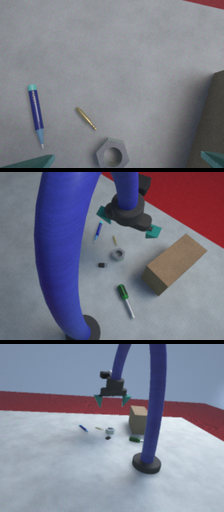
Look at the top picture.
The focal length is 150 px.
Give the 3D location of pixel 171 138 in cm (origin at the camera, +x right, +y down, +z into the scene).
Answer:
(8.7, 8.0, 22.1)

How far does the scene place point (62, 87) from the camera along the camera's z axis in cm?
23.0

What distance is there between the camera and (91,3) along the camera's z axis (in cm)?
25.1

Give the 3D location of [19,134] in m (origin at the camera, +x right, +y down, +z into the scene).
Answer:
(-0.133, 0.072, 0.219)

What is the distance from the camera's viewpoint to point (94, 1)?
0.827 feet

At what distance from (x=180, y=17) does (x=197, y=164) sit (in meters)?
0.220

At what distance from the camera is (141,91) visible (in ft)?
0.758

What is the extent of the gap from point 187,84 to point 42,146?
0.230 m

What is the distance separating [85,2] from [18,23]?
4.52 inches

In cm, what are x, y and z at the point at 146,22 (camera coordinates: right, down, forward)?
(5.8, -10.2, 24.8)

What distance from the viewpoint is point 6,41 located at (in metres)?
0.239

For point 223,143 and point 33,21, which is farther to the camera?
point 33,21

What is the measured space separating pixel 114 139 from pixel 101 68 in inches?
4.13

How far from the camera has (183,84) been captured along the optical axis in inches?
9.19

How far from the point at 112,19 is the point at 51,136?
0.671 ft

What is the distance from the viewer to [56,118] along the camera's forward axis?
0.732 feet

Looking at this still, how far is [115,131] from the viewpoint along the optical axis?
8.73 inches

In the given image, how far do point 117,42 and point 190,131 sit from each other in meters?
0.175

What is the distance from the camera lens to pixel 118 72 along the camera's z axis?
0.235 metres
